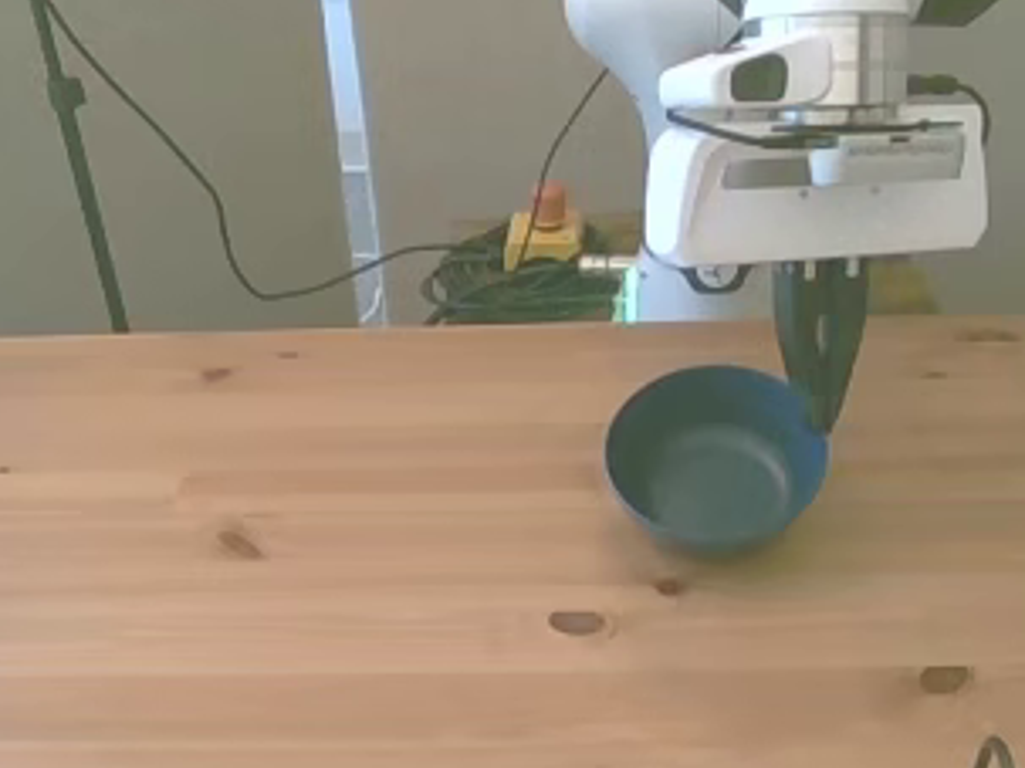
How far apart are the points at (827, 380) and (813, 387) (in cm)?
0.9
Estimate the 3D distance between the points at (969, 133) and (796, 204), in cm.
11.2
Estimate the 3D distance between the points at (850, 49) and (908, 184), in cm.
9.2
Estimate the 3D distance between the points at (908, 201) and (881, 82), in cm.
7.7
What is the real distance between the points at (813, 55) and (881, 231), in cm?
10.9
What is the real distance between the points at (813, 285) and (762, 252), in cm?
4.2
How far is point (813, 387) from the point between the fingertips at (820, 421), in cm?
2.7
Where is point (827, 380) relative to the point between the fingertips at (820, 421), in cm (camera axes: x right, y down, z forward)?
0.0, -2.2, -1.7
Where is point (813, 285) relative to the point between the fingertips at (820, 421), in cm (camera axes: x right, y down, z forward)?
-1.1, -7.3, -3.1
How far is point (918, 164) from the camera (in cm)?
72.4
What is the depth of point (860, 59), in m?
0.669
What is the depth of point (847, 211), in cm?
71.2
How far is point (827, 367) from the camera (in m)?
0.735
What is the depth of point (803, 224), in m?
0.705
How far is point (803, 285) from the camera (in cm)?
72.0
